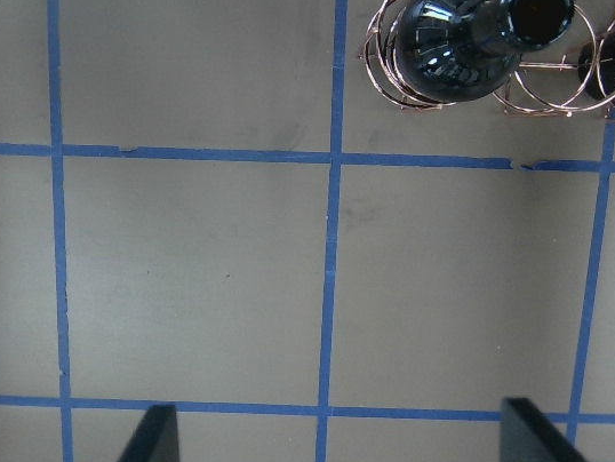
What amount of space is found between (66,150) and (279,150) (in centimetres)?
18.7

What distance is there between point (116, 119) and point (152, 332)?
196 mm

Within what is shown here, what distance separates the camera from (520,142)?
1.514 feet

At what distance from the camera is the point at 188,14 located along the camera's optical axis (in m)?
0.439

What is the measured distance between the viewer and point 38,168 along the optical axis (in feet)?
1.519

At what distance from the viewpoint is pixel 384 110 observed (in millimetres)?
456

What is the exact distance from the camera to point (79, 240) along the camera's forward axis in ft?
1.561

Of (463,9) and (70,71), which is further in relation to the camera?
(70,71)

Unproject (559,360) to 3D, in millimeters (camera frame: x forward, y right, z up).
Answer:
(501, 236, -121)

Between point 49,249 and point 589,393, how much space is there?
52.0cm

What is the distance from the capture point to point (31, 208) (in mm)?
470

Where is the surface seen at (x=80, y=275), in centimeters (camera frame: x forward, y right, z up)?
(48.2, -20.8, -4.0)

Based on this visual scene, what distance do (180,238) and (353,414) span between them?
0.234 m

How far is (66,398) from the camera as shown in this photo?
1.660ft

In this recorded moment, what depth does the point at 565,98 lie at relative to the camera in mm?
453

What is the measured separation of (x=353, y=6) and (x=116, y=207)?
0.889ft

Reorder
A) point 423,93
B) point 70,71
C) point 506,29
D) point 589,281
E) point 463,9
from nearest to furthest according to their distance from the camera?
point 506,29 → point 463,9 → point 423,93 → point 70,71 → point 589,281

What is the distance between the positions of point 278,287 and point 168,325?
4.27 inches

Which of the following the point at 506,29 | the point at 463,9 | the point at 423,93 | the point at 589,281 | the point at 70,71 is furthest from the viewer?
the point at 589,281

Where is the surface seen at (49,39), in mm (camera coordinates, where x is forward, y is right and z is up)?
(442, -220, 163)

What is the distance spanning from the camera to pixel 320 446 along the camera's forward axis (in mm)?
517

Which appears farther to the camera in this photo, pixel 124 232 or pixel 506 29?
pixel 124 232

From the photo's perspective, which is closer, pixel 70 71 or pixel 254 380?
pixel 70 71
